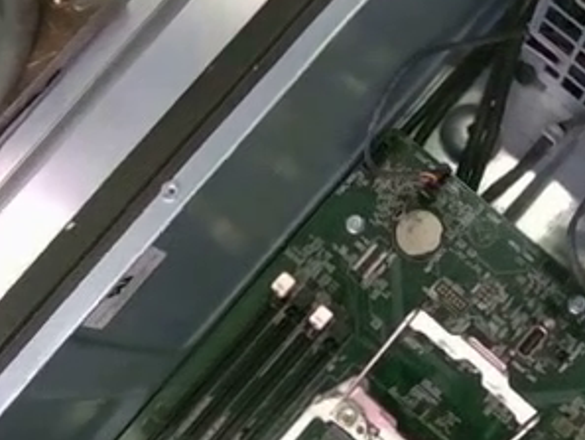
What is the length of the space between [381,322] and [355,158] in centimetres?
7.0

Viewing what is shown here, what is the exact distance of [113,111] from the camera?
1.274 feet

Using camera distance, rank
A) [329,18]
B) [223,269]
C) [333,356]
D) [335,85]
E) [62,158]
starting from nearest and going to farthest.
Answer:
[329,18] < [335,85] < [223,269] < [333,356] < [62,158]

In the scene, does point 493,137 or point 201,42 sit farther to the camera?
point 201,42

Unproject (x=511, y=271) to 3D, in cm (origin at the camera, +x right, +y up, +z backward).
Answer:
(9.3, -2.2, -32.7)

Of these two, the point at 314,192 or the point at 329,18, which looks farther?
the point at 314,192

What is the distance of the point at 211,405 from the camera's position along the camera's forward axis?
1.069 feet

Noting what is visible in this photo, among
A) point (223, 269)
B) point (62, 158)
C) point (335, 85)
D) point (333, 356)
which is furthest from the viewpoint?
point (62, 158)

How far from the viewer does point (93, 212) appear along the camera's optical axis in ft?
0.640

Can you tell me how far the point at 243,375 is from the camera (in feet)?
1.078

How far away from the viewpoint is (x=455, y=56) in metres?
0.358

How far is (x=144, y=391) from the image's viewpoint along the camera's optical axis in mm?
327

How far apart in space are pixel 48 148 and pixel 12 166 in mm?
19

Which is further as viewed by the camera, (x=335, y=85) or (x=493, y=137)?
(x=493, y=137)

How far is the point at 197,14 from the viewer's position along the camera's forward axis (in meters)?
0.392

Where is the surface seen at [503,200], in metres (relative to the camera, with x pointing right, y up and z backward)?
(0.095, 0.009, -0.347)

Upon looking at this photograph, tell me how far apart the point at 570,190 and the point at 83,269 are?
23.2 cm

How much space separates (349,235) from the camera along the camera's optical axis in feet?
1.111

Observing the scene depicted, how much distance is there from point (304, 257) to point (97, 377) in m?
0.108

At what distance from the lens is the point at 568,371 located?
0.315 meters

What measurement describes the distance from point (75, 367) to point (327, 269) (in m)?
0.125

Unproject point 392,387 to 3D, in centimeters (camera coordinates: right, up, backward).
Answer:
(4.2, -7.0, -32.2)

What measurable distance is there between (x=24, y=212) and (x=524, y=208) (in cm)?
23.2
